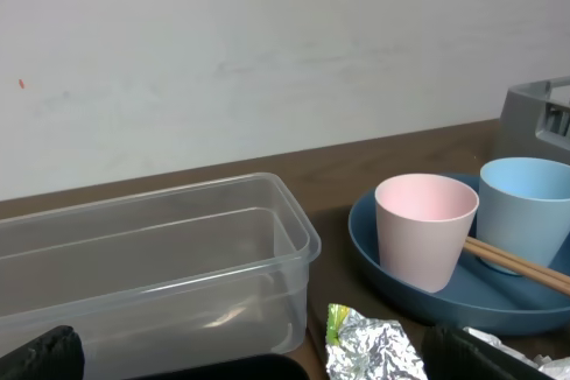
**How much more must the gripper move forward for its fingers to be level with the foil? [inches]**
~4.0 inches

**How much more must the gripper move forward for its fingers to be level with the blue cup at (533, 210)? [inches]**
~7.1 inches

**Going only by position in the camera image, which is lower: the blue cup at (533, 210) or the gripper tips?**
the gripper tips

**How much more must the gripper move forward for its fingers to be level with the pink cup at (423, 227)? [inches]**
~6.6 inches

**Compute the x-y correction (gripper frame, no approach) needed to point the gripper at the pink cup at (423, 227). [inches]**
right: 4.9 inches, down: 2.3 inches

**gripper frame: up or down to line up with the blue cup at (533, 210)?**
down

